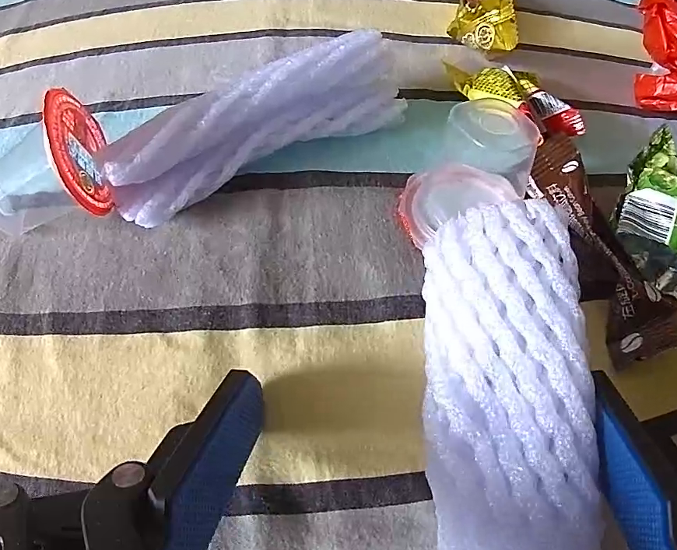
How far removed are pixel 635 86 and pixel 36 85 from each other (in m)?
0.316

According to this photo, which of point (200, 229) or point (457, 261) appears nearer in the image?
point (457, 261)

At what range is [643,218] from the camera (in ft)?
0.430

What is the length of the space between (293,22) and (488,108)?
12.3cm

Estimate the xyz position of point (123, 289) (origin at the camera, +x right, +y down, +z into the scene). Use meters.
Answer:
(-0.068, 0.005, 0.140)

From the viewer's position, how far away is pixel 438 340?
110mm

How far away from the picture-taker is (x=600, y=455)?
0.089m

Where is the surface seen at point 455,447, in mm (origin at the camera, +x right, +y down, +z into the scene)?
(24, 37, 95)

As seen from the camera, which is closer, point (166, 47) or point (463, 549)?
point (463, 549)

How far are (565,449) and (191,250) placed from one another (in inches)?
4.72

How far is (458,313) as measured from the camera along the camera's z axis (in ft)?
0.361

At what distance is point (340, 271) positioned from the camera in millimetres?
146

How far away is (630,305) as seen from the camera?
0.127 m

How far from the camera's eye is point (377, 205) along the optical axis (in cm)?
16.0

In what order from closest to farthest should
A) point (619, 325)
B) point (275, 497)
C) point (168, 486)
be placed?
point (168, 486), point (275, 497), point (619, 325)

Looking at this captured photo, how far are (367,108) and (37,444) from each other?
15.6 centimetres

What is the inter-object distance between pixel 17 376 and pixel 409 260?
13.1cm

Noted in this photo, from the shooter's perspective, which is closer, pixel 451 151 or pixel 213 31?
pixel 451 151

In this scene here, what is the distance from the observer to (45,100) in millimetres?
123

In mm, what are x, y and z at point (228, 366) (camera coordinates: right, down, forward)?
(-31, 25, 128)

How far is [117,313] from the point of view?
0.135 metres

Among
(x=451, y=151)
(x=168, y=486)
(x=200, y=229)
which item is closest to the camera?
(x=168, y=486)

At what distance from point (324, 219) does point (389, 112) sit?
5.1 cm
